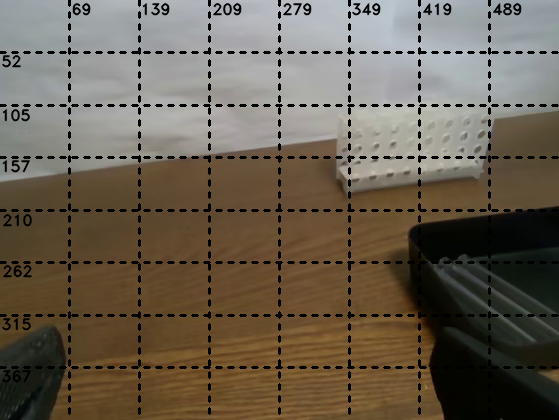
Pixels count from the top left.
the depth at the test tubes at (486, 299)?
12.8 inches

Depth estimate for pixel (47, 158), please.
23.0 inches

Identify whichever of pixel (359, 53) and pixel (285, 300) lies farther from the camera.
pixel (359, 53)

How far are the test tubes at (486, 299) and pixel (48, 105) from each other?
24.1 inches

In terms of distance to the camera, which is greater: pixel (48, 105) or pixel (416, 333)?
pixel (48, 105)

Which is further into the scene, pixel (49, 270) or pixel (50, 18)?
pixel (50, 18)

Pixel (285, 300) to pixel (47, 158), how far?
19.2 inches

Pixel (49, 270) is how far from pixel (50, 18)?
13.8 inches

